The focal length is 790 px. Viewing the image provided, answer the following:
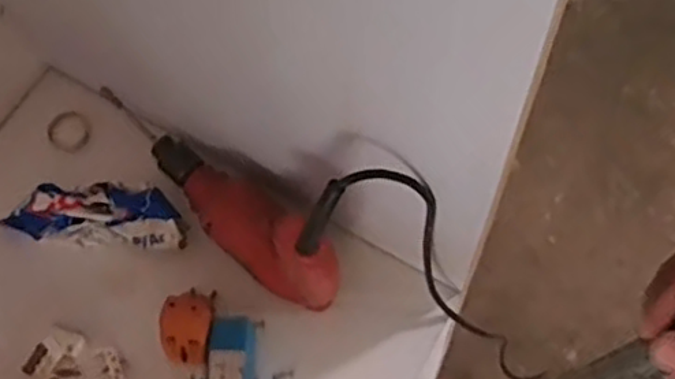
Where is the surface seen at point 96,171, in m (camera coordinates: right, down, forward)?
(-0.233, -0.017, 0.759)

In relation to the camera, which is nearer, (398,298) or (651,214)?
(398,298)

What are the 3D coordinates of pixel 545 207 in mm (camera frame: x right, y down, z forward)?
(418, 36, 1599)

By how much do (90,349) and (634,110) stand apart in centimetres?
131.1

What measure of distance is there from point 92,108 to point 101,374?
10.58 inches

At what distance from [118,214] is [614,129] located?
1231mm

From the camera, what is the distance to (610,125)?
1.651 meters

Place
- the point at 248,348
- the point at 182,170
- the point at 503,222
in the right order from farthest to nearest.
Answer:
the point at 503,222 > the point at 182,170 > the point at 248,348

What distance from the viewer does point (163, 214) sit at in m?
0.697

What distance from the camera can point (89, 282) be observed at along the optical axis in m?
0.707

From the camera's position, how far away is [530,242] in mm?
1567

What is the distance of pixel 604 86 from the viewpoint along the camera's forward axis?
1665 mm

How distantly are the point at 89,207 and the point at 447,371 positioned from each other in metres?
0.938

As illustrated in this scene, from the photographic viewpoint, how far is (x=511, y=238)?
1.562 m

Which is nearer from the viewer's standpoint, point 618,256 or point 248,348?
point 248,348

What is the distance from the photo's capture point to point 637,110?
5.446ft

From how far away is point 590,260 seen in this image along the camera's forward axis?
157.2 centimetres

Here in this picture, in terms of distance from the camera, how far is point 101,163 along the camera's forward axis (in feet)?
2.509

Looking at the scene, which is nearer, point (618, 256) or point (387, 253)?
point (387, 253)

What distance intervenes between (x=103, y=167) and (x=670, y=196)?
1.250 meters

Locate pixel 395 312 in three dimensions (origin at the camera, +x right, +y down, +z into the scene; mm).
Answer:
(51, 107, 693)

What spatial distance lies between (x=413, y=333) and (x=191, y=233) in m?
0.214

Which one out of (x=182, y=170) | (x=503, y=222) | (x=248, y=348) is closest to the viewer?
(x=248, y=348)
